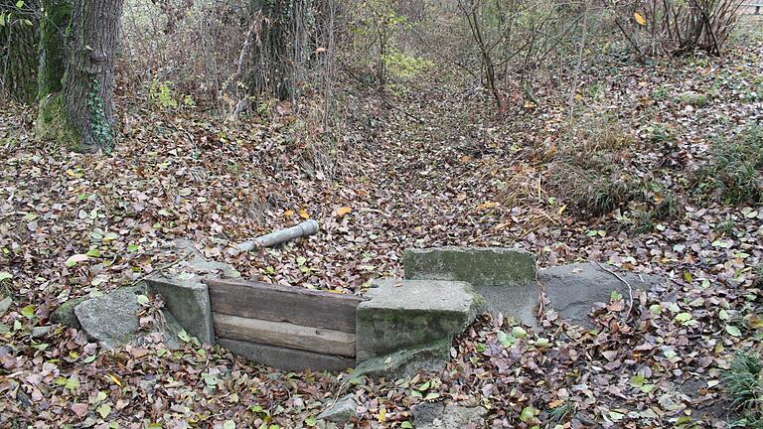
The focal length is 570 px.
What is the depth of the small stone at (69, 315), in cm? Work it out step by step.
Edges: (84, 296), (78, 329)
Physical size ≈ 26.6 cm
Size in the image = √((84 - 78)² + (329 - 296)²) = 34 px
Depth = focal length × physical size / size in the image = 570 × 26.6 / 34 = 445.9 cm
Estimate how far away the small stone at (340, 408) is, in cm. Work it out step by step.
Edges: (321, 419), (354, 394)
Physical size ≈ 29.3 cm
Size in the image = √((354 - 321)² + (419 - 394)²) = 41 px
Depth = focal length × physical size / size in the image = 570 × 29.3 / 41 = 407.3 cm
